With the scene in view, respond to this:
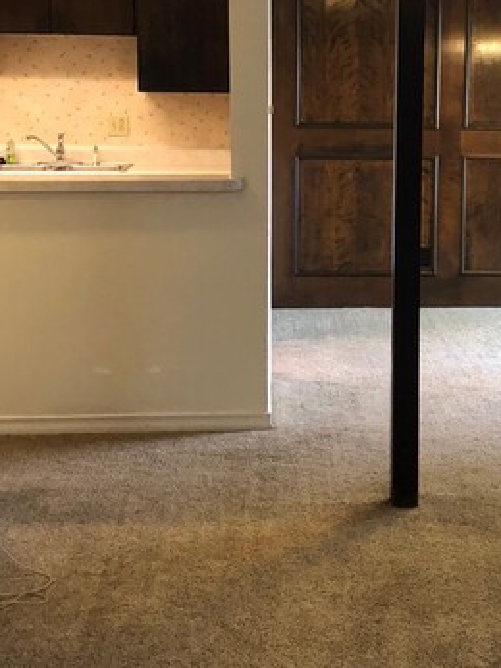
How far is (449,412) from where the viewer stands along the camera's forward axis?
5.19 m

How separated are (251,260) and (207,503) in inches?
43.7

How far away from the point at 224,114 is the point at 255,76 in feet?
5.53

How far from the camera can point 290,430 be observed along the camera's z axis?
16.4ft

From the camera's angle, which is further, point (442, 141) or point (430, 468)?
point (442, 141)

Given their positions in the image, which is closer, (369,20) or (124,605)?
(124,605)

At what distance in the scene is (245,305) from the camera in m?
4.88

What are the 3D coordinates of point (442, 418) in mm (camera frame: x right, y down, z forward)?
(833, 365, 5110)

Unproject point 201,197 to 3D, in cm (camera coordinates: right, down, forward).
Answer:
(-20, -56, 479)

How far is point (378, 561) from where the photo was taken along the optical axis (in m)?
3.67

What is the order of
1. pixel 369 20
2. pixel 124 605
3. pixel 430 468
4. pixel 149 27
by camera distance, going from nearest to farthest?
pixel 124 605
pixel 430 468
pixel 149 27
pixel 369 20

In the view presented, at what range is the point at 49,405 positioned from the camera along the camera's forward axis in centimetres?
498

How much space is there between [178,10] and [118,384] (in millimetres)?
2002

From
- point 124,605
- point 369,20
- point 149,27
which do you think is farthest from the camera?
point 369,20

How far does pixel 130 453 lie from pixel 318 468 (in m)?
0.76

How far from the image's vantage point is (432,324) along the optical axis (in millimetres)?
6876

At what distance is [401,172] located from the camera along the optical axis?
3.92 meters

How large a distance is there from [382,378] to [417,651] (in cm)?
271

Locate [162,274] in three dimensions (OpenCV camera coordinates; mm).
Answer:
(-353, -249, 4859)

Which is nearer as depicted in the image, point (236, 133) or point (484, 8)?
point (236, 133)

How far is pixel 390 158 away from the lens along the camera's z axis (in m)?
7.18

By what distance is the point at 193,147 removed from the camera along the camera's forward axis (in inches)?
251

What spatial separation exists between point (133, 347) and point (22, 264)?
1.83 ft
